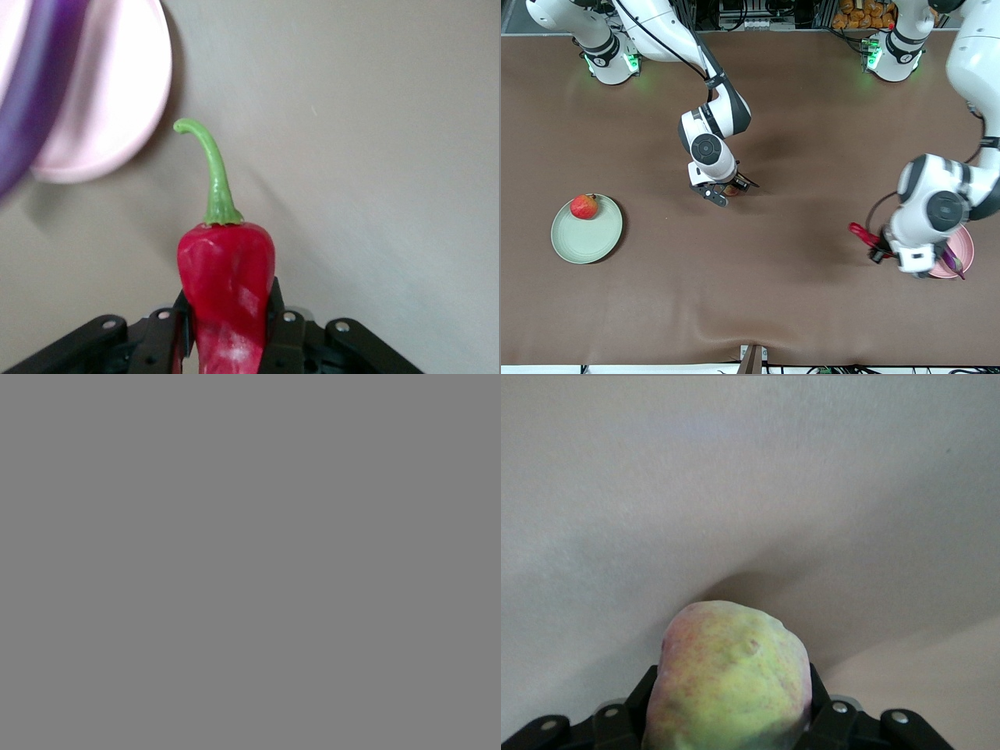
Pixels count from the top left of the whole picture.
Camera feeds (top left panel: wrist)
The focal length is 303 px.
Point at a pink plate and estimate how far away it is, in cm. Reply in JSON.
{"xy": [117, 101], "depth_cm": 26.2}
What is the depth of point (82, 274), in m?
0.294
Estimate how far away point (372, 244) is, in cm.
28.3
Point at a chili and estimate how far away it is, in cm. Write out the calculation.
Location: (226, 285)
Edge pixels: (178, 247), (273, 245)
Apparent size = √((273 - 178)² + (247 - 245)²) = 95 px
Physical size ≈ 4.0 cm
Depth = focal length × physical size / apparent size = 303 × 4.0 / 95 = 12.8 cm
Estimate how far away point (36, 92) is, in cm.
21.8
